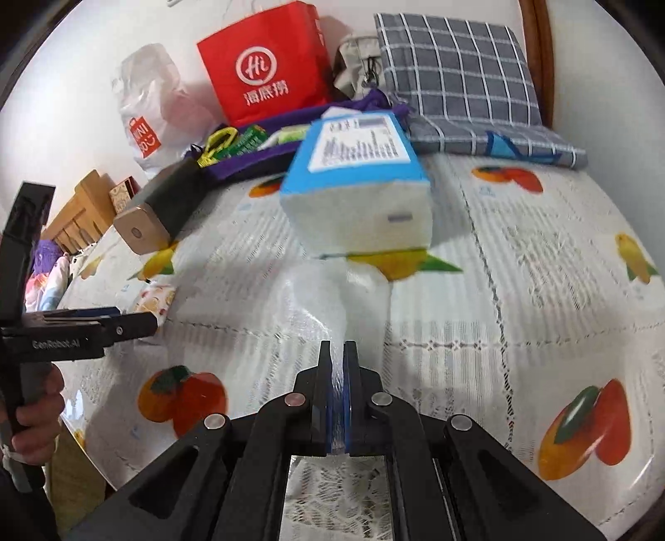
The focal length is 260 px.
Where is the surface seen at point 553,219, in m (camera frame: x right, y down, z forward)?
(0.190, -0.056, 0.160)

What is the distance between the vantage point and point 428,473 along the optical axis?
4.5 centimetres

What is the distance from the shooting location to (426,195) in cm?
13.5

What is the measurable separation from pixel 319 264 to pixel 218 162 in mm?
237

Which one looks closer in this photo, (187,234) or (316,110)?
(187,234)

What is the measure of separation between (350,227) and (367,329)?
65 millimetres

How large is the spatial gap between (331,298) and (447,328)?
6.9cm

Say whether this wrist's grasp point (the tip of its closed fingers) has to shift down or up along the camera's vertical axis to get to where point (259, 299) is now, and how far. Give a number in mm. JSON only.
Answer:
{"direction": "up", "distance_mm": 25}

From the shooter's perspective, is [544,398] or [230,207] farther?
[230,207]

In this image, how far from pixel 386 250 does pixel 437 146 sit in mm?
170

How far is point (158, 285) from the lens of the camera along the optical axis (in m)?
0.199

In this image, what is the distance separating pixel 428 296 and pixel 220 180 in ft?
0.993

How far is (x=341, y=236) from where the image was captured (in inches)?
6.47

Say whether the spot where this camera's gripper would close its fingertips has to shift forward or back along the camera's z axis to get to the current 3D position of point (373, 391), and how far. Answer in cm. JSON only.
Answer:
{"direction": "back", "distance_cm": 4.7}

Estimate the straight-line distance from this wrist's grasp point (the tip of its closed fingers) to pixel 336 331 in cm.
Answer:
1.5

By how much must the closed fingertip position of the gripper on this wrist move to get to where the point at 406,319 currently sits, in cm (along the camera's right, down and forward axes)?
(3.6, -1.7, 0.7)

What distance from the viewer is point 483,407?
0.316 feet

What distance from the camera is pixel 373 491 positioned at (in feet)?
0.274

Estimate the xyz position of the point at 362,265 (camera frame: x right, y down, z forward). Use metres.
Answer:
(0.016, -0.011, 0.166)

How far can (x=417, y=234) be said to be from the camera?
159 millimetres

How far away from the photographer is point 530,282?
5.13 inches

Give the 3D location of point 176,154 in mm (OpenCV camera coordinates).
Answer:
(-354, -282, 427)

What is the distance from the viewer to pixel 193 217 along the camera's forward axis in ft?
0.912

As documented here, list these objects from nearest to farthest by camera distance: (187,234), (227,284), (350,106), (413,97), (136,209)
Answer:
1. (227,284)
2. (136,209)
3. (187,234)
4. (413,97)
5. (350,106)

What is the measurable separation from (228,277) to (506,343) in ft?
0.637

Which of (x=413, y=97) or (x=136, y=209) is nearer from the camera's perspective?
(x=136, y=209)

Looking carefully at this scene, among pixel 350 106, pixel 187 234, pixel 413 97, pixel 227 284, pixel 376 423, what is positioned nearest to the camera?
pixel 376 423
